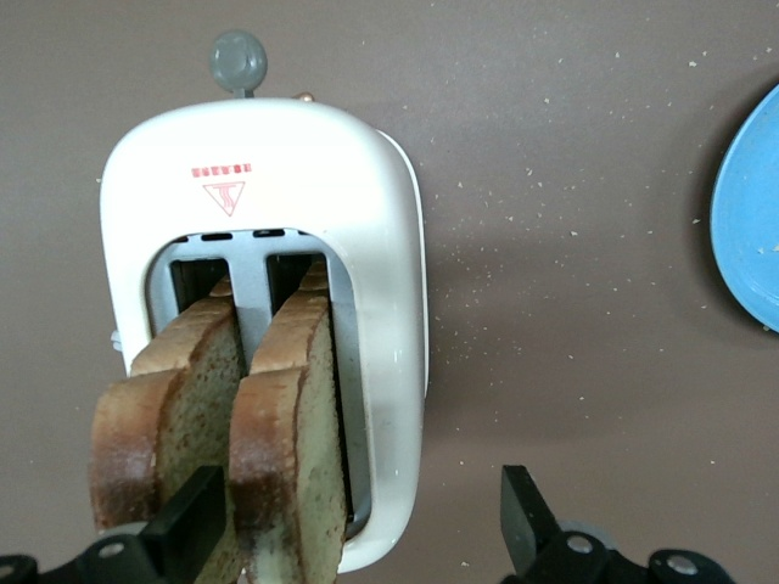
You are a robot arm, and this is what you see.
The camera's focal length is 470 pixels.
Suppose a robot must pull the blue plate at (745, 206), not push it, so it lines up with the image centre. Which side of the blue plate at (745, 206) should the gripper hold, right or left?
left
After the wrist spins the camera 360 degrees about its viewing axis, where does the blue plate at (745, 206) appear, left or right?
right
